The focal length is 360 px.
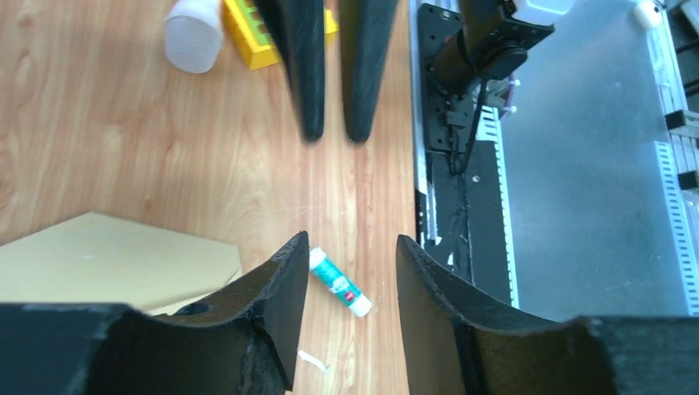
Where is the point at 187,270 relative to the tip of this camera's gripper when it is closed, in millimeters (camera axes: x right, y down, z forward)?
(-141, 41, 151)

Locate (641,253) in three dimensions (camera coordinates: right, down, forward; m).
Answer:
(0.424, 0.079, 0.523)

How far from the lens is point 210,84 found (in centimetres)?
34.2

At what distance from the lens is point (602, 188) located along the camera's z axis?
520 mm

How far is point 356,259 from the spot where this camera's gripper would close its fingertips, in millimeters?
215

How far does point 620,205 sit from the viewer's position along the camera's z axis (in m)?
0.527

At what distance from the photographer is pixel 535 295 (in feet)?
1.419

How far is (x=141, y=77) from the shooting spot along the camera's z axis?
320mm

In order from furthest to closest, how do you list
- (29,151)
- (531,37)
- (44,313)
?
(531,37) > (29,151) > (44,313)

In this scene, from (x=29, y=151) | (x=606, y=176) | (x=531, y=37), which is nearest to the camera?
(x=29, y=151)

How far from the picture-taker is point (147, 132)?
31.3 centimetres

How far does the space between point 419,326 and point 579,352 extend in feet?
0.204

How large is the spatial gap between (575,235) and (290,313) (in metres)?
0.496

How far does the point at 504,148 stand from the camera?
1.523 feet

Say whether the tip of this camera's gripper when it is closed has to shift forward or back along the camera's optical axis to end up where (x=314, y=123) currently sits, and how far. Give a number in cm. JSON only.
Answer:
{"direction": "back", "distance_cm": 4.6}

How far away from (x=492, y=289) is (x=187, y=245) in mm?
327

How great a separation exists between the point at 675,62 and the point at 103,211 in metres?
0.945

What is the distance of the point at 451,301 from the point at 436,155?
0.358 meters

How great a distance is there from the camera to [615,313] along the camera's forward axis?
47.8 centimetres

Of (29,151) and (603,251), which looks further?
(603,251)

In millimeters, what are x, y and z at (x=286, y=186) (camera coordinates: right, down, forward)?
(-68, -14, 349)

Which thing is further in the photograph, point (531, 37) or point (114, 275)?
point (531, 37)

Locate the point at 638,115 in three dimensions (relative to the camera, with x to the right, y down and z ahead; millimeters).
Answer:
(476, -144, 594)

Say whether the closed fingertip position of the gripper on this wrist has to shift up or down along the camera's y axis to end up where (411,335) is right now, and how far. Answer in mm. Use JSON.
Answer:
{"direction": "down", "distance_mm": 22}

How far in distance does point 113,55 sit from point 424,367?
0.369m

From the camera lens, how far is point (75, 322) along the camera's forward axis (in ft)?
0.108

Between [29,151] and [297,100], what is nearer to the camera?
[297,100]
